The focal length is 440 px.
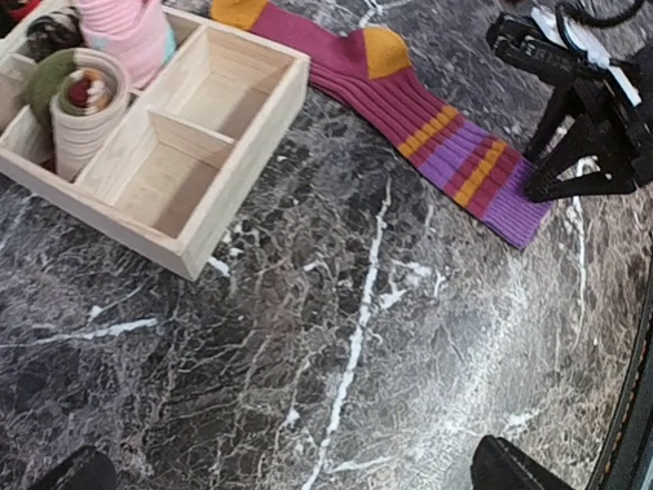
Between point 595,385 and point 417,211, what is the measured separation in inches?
7.51

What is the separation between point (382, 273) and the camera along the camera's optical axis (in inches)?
11.37

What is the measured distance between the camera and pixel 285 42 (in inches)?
13.42

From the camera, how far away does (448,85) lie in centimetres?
35.6

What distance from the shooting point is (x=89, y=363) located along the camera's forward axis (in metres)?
0.241

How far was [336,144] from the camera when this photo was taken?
319 mm

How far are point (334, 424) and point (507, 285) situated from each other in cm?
15.3

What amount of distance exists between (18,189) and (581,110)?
41.5 centimetres

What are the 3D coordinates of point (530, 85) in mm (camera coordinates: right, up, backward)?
(196, 148, -374)

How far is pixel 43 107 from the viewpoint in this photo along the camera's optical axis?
0.768 feet

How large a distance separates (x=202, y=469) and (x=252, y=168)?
7.42 inches

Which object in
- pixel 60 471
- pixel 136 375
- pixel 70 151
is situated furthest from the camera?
pixel 136 375

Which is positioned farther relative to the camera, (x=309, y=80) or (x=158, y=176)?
(x=309, y=80)

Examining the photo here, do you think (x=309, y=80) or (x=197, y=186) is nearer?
(x=197, y=186)

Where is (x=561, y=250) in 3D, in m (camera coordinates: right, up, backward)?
(0.184, -0.005, -0.315)

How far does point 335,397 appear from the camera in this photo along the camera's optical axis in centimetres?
25.7

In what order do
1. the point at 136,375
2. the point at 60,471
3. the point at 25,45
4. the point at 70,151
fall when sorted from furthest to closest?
1. the point at 25,45
2. the point at 136,375
3. the point at 70,151
4. the point at 60,471

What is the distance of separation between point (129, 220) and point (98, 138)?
0.179ft

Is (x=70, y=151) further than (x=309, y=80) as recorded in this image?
No

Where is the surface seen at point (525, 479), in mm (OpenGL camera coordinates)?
(40, -46, -73)

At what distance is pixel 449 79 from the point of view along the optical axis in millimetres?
360

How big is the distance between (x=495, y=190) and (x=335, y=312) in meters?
0.151

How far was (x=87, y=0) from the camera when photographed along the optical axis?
0.206m
